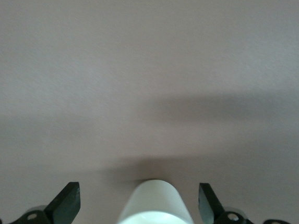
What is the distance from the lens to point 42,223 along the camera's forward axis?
9.9cm

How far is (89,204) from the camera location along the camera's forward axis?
23.8 cm

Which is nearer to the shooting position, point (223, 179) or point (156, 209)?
point (156, 209)

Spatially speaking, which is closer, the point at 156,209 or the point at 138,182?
the point at 156,209

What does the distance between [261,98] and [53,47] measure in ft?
0.777

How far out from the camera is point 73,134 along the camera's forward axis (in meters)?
0.232

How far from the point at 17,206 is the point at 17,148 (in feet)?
0.237

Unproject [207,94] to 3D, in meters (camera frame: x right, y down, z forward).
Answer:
(0.064, -0.019, 0.225)

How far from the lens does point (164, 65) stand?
0.224m

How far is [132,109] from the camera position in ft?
0.748

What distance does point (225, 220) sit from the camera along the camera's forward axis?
10.2 centimetres

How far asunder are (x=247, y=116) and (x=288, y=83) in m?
0.058

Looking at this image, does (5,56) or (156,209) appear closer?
(156,209)

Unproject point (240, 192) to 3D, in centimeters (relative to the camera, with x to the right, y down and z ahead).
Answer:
(10.8, 9.4, 23.3)

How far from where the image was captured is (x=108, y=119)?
23.0cm

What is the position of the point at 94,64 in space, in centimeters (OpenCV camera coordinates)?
(-6.0, -5.2, 22.5)

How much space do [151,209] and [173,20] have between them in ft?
0.615

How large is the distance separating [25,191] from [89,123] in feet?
0.376

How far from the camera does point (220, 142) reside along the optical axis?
0.229 meters

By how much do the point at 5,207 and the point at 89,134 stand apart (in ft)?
0.457

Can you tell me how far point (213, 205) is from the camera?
0.382 ft
